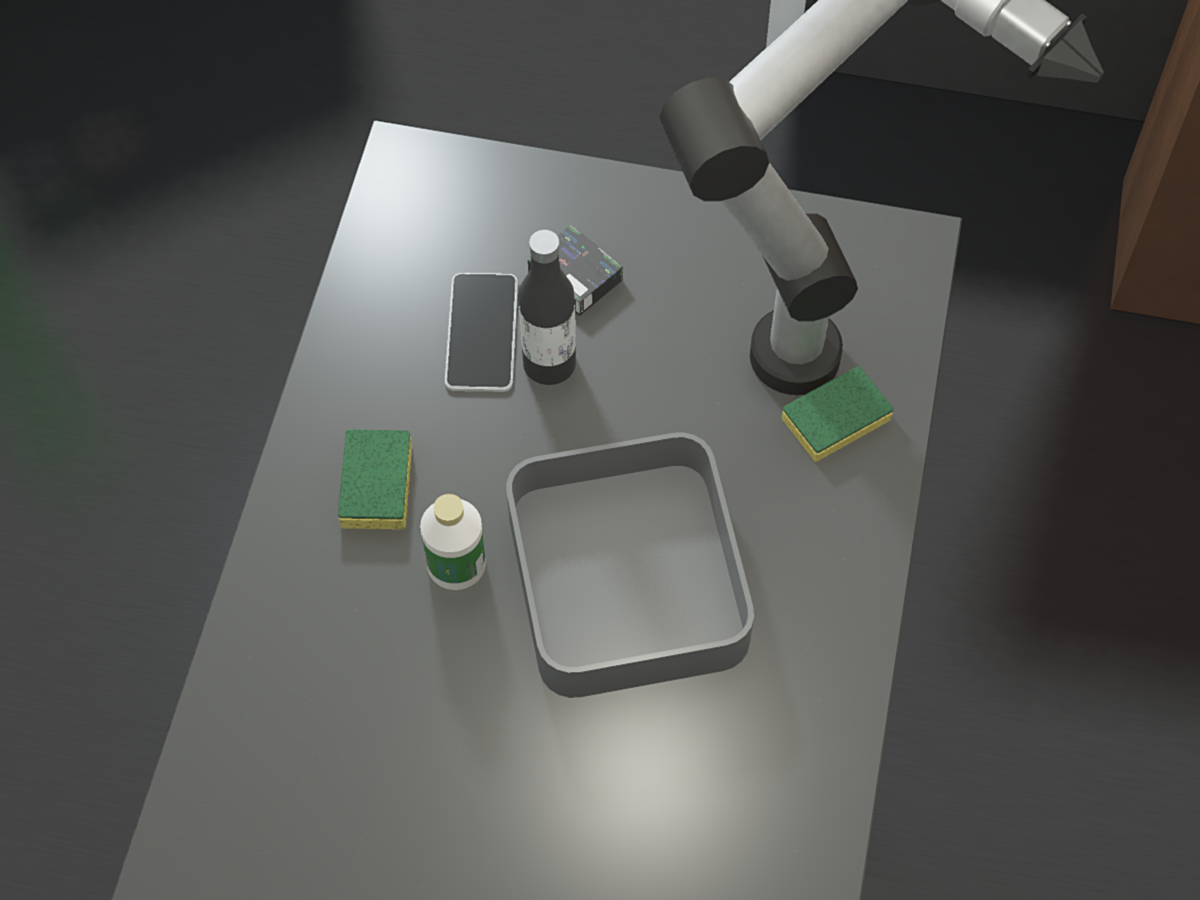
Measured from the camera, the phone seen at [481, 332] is 7.5 ft away.
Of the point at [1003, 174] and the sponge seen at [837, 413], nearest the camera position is the sponge seen at [837, 413].
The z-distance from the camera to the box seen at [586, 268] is 7.6 ft.
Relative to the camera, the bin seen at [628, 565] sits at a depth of 7.0 ft.
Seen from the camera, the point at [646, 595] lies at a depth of 7.0 ft.
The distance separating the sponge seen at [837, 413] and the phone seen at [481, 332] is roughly 1.4 ft.
